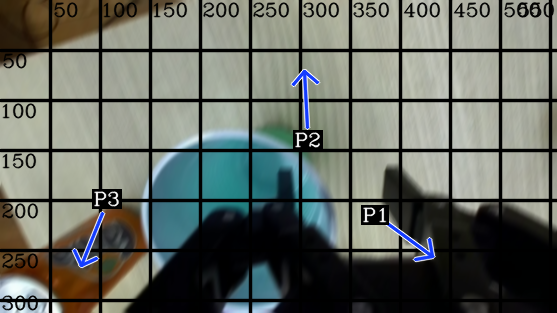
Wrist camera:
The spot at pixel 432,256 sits 3.6 inches from the camera.
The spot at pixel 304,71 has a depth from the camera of 9.5 inches.
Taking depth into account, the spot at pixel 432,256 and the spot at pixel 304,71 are 7.0 inches apart.
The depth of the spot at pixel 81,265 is 8.7 inches.
